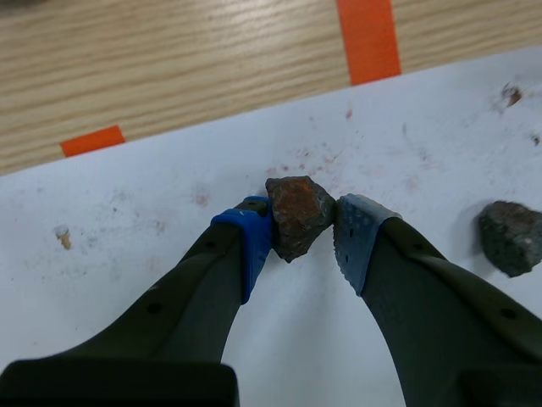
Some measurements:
I need the actual distance from the rust-brown rock @ column 293, row 214 to the white paper @ column 126, row 220, not the on-screen one. (in metres) No need to be exact. Answer in a sentence.
=> The segment joining the rust-brown rock and the white paper has a length of 0.06 metres.
Quick one: is the rust-brown rock under 0.015 metres wide? True or false?
=> false
